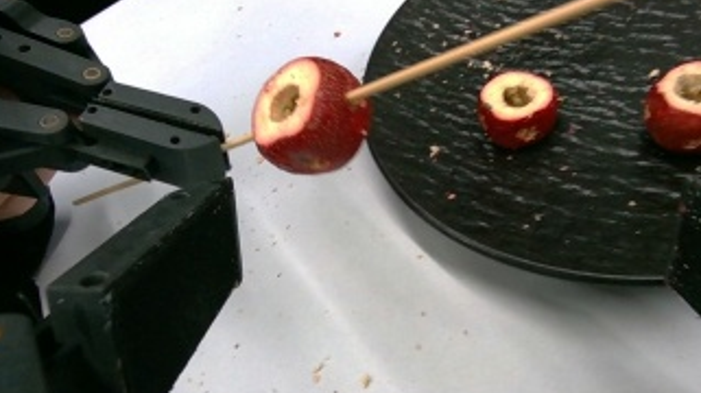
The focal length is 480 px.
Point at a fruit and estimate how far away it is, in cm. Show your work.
Location: (311, 125)
Endpoints: (269, 159), (352, 76)
Apparent size = sqrt((352 - 269)^2 + (159 - 76)^2) = 117 px
Physical size ≈ 3.0 cm
Distance from the camera = focal length * physical size / apparent size = 480 * 3.0 / 117 = 12.3 cm
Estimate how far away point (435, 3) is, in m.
0.243
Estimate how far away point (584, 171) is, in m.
0.168
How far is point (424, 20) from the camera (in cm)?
23.9
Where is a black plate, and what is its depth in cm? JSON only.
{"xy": [562, 206], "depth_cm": 15.8}
